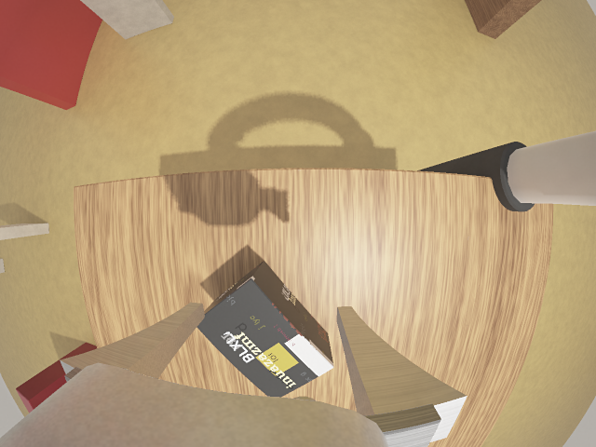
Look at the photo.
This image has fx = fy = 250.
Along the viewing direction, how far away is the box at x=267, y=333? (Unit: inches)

7.4 in, roughly.

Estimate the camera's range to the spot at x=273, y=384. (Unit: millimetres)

191 mm, roughly.

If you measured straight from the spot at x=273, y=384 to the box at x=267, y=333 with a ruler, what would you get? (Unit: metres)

Roughly 0.055 m in a straight line.

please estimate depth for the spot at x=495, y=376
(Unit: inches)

The camera is 10.0 in from the spot at x=495, y=376.

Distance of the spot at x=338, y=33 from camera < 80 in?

yes

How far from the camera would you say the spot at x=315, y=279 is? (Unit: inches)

9.8 in.

